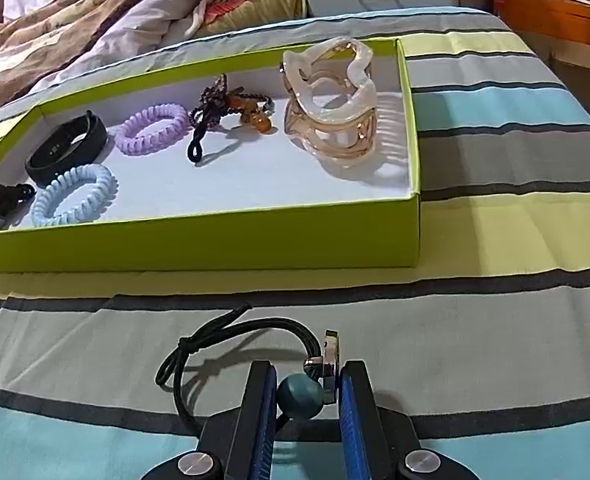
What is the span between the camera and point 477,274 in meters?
0.155

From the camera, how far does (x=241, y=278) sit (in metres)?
0.177

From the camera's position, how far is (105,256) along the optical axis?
0.183 meters

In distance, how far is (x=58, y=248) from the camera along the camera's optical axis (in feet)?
0.605

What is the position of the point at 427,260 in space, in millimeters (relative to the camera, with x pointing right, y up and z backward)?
(50, -7, -165)

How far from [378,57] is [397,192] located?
0.342ft

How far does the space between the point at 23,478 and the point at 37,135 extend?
0.266m

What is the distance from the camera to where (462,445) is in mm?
114

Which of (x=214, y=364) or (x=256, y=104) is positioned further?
(x=256, y=104)

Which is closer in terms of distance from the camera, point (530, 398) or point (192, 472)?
point (192, 472)

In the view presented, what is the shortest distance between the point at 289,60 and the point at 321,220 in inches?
4.05

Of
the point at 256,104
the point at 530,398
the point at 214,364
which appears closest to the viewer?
the point at 530,398

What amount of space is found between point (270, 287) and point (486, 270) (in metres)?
0.081

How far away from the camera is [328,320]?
155mm

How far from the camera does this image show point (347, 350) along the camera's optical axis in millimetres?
145

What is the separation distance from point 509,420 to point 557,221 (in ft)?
0.297

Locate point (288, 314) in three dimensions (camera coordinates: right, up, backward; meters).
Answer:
(-0.002, -0.026, -0.161)

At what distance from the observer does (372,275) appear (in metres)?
0.165

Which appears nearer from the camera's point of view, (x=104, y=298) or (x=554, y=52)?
(x=104, y=298)

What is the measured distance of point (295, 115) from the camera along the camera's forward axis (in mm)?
218

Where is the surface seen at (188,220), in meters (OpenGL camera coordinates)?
(-0.038, 0.007, -0.159)

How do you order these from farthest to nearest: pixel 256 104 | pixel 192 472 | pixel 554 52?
pixel 554 52, pixel 256 104, pixel 192 472

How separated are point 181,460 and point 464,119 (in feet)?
0.713
